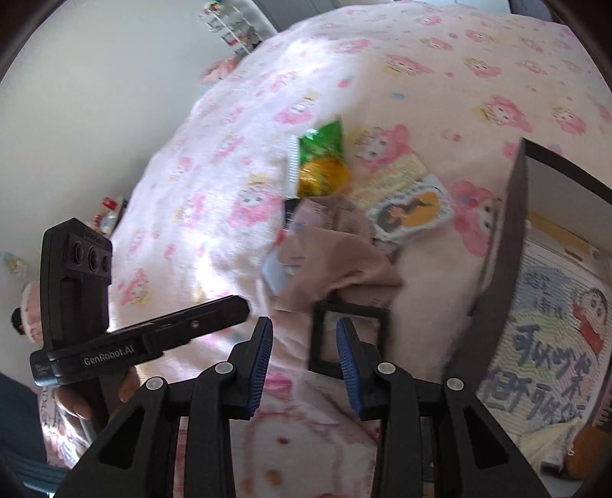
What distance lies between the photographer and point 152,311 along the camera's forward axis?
347 mm

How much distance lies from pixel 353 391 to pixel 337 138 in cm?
30.0

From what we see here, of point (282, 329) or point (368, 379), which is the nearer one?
point (368, 379)

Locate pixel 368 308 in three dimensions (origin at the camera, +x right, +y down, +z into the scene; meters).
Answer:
(0.061, 0.043, 0.213)

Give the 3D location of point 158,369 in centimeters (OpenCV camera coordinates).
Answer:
(-22.1, 16.3, 28.2)

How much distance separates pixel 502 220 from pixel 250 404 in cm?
25.8

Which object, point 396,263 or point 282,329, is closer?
point 396,263

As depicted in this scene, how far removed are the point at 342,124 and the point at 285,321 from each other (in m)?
0.290

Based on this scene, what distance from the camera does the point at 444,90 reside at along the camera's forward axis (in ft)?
0.804

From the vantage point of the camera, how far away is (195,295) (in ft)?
1.081

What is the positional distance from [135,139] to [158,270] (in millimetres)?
1845

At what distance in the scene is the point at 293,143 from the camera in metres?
0.346

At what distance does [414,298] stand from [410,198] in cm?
10.8

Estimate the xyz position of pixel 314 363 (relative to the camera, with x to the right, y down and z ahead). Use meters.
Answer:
(0.011, 0.102, 0.222)

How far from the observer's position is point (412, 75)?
0.882 ft

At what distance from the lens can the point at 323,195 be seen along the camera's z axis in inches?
11.38

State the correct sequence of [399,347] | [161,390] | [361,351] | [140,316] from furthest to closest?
[140,316] → [399,347] → [361,351] → [161,390]

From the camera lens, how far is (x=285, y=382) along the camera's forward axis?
0.804 ft

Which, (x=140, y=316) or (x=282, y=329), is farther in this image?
(x=140, y=316)

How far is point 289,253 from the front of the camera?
27.0 cm

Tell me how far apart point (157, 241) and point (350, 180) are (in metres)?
0.392

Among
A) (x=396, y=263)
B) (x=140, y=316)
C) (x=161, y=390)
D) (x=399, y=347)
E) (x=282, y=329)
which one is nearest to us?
(x=161, y=390)

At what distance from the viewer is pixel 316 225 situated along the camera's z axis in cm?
25.5
